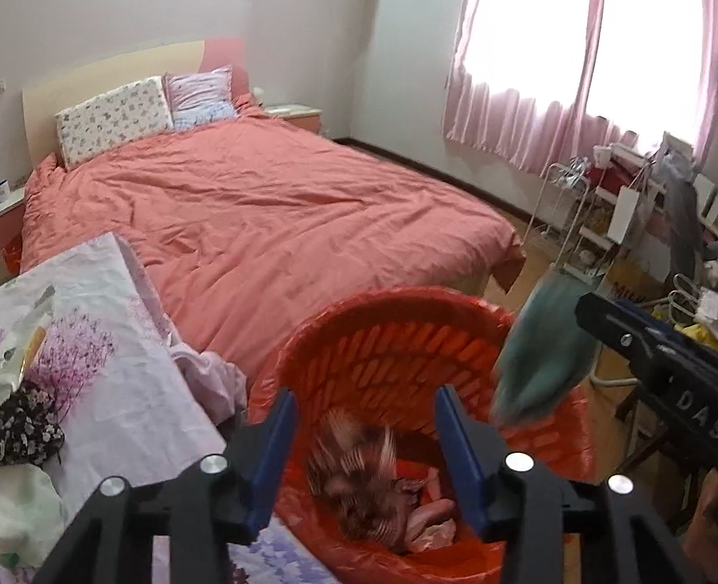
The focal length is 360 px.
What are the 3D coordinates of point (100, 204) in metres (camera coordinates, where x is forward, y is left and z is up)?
(0.978, 0.905, 0.319)

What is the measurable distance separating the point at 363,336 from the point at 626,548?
31.2cm

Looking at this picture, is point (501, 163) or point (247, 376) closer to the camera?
point (247, 376)

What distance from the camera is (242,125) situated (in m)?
1.703

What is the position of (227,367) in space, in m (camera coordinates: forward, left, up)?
(0.512, 0.203, -0.114)

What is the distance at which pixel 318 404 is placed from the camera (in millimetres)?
347

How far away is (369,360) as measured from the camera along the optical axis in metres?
0.371

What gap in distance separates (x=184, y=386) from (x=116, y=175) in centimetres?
142.5

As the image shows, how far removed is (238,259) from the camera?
2.538ft

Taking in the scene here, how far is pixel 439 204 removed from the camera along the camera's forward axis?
3.552 feet

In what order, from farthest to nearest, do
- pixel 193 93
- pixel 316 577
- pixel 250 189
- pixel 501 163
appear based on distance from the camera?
pixel 501 163 > pixel 193 93 > pixel 250 189 > pixel 316 577

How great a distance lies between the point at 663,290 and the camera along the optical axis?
50.08 inches

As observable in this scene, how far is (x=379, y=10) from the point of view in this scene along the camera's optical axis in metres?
2.228

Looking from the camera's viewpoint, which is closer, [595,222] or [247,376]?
[247,376]

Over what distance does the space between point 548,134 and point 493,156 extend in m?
0.486

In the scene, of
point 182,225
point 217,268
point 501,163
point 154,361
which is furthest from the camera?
point 501,163

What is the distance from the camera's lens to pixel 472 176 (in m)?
2.397

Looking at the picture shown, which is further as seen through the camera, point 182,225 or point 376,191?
point 376,191

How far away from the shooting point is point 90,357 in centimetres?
23.0

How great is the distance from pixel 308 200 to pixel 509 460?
1047 millimetres

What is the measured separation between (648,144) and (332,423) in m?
2.125

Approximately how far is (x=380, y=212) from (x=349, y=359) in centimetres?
71.3

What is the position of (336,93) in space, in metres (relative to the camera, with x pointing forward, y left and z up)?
(2.672, 0.200, 1.684)
